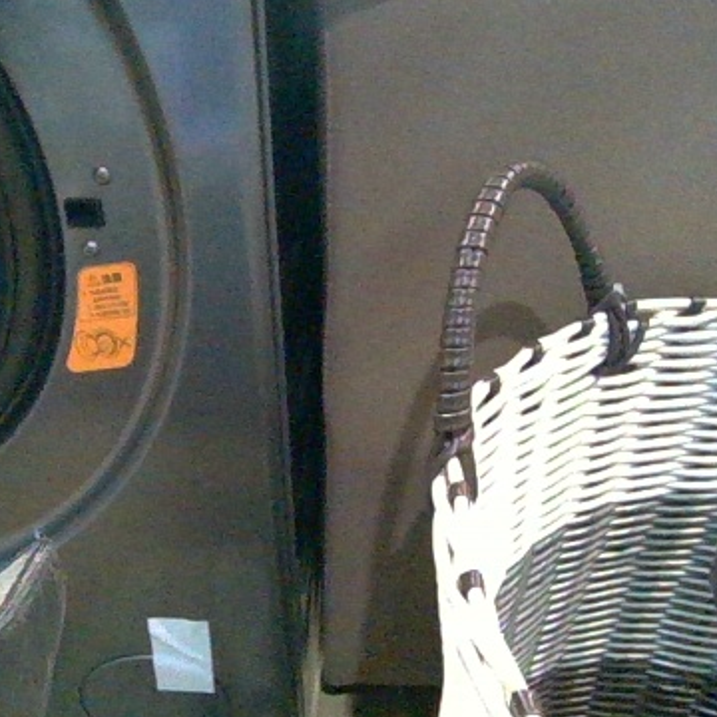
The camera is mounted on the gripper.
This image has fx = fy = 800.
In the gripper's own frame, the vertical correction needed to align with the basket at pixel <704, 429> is 159 millimeters down.
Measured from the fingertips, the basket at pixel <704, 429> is 368 millimeters away.
